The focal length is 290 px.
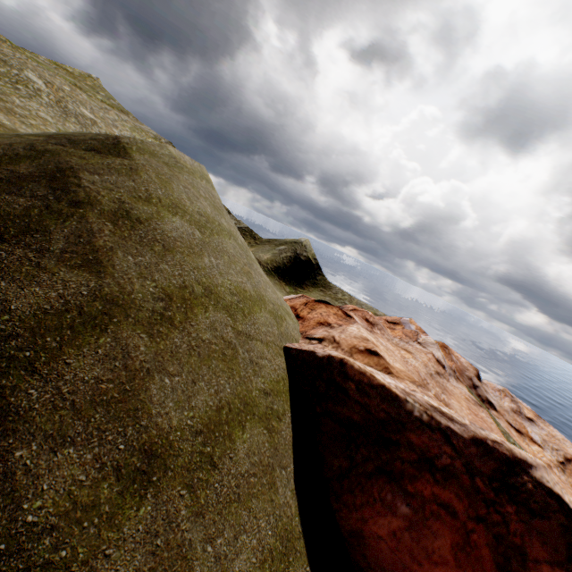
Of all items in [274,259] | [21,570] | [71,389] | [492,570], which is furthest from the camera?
[274,259]

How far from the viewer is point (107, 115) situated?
1432 inches

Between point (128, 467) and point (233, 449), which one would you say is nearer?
point (128, 467)

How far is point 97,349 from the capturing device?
6.48 m

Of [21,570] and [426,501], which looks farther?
[426,501]

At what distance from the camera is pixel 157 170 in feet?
35.9

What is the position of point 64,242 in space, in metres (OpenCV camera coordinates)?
(-5.64, -1.11, 7.30)

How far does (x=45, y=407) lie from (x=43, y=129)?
26.2 meters

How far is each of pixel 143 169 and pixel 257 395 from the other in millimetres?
8921

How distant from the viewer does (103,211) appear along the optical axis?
327 inches

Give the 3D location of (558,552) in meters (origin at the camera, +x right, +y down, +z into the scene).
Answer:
(8.59, 8.42, 9.02)

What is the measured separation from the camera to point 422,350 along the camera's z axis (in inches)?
776

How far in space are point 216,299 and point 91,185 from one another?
513 centimetres

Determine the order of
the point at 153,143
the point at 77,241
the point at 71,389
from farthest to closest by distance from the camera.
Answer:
the point at 153,143, the point at 77,241, the point at 71,389

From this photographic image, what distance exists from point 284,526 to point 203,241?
932 centimetres

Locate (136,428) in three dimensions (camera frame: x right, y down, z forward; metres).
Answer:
(-3.28, 3.12, 6.27)

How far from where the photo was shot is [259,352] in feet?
33.7

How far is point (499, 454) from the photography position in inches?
393

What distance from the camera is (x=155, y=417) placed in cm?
661

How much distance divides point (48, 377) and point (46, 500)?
211 centimetres

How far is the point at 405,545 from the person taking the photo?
9336 mm

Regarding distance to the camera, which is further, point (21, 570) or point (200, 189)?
point (200, 189)

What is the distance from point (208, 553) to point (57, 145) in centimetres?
1295
